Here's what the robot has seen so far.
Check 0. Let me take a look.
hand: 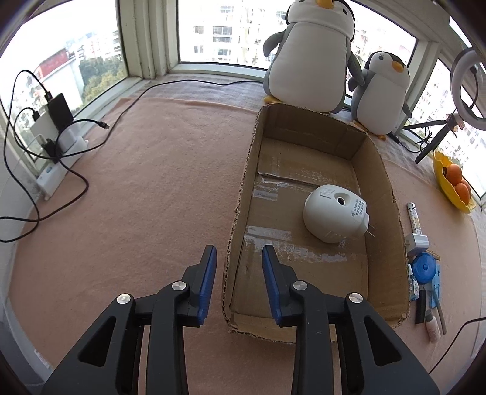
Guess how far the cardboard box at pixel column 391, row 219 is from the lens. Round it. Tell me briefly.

16 cm or so.

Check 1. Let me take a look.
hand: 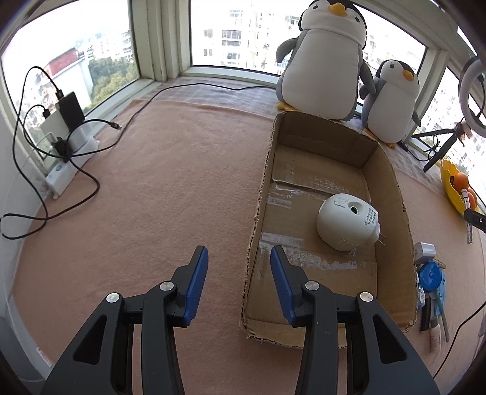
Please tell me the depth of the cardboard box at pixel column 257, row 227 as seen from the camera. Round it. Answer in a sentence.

That's 14 cm.

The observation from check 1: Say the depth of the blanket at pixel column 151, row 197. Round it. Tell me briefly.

Around 21 cm.

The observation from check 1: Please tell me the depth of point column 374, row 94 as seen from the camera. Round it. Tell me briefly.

Estimated at 28 cm.

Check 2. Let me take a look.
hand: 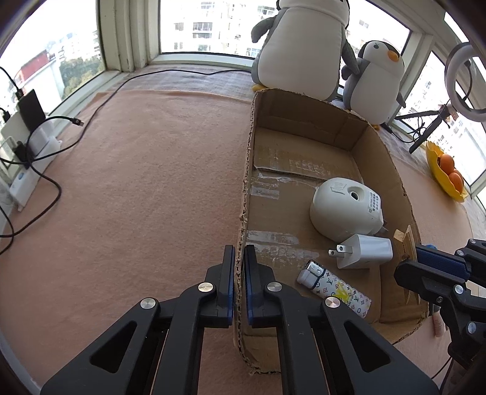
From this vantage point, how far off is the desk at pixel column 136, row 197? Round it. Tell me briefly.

Close to 17 cm.

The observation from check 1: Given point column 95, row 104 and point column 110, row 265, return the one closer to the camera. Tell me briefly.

Looks like point column 110, row 265.

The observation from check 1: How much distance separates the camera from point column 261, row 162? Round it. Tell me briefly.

Roughly 26 cm.

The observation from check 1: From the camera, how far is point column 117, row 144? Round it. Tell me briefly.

About 27 cm.

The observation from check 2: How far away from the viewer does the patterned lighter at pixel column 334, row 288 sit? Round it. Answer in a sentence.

The camera is 13 cm from the patterned lighter at pixel column 334, row 288.

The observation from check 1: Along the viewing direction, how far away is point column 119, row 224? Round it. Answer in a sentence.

The camera is 19 cm from point column 119, row 224.

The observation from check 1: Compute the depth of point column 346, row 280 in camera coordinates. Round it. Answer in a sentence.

Its depth is about 17 cm.

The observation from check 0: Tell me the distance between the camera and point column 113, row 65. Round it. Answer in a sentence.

I'd estimate 31 cm.

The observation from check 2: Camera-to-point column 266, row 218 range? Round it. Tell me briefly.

Around 17 cm.

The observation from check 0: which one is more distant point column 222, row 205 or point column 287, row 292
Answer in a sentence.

The more distant is point column 222, row 205.

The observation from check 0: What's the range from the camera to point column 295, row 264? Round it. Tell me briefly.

Somewhere near 17 cm.

